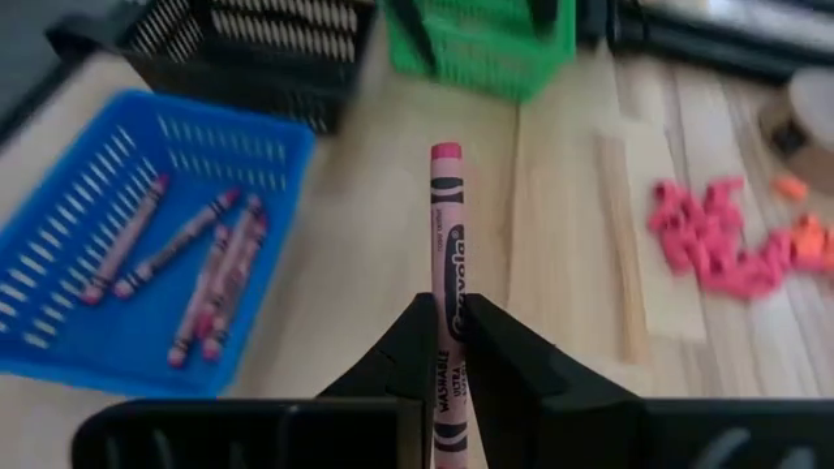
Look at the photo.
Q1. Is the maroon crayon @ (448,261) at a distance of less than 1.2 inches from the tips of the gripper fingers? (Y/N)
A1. Y

